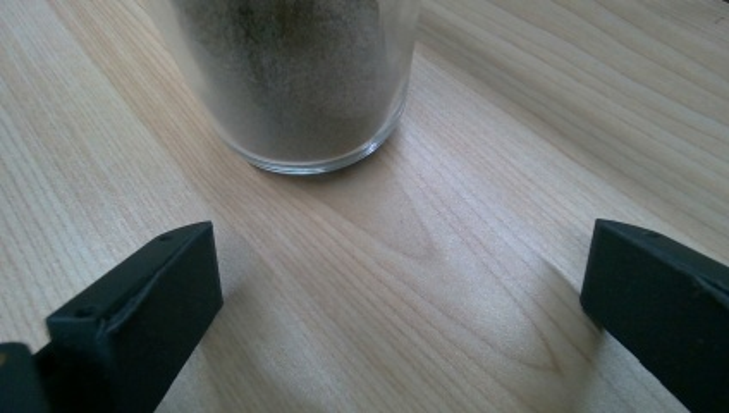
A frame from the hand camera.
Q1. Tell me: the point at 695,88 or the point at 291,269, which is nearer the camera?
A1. the point at 291,269

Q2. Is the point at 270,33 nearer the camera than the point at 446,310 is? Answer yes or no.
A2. yes

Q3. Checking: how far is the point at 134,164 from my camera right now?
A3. about 6.1 inches

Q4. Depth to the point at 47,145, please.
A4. about 6.3 inches

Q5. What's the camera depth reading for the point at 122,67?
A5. about 7.1 inches

